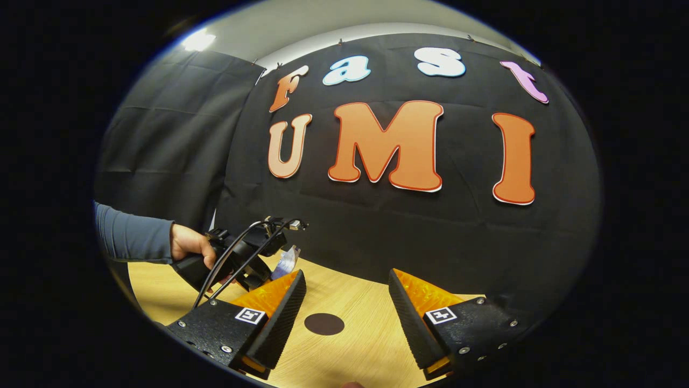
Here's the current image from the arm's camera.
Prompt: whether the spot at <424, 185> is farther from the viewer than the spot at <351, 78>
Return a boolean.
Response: false

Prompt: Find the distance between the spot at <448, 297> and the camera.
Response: Estimated at 81 millimetres.

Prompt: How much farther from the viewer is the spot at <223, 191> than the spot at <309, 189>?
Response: Estimated 218 millimetres.

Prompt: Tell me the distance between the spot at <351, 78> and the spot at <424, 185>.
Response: About 530 millimetres.

